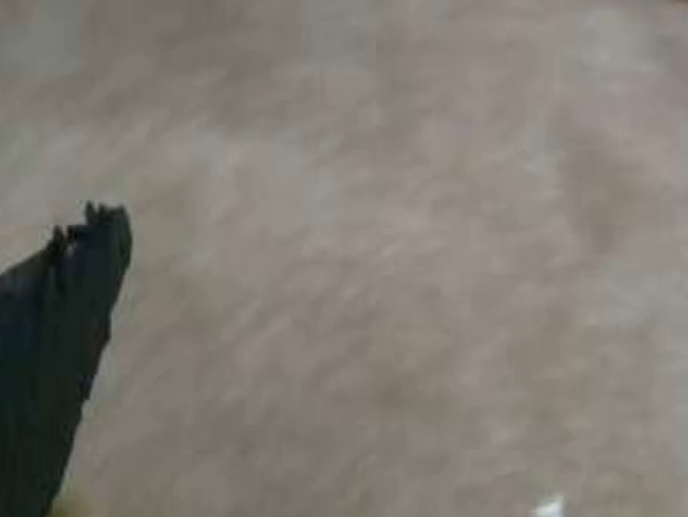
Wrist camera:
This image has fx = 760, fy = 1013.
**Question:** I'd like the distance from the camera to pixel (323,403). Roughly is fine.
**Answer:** 27 cm.

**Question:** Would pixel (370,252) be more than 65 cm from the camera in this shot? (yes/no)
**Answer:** No.

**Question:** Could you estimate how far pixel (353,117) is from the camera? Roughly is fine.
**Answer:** 34 cm.

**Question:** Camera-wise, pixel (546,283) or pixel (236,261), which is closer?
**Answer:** Pixel (236,261).

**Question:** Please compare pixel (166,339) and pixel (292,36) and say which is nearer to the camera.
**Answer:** Pixel (166,339).

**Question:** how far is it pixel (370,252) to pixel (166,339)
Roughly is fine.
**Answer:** 9 cm.

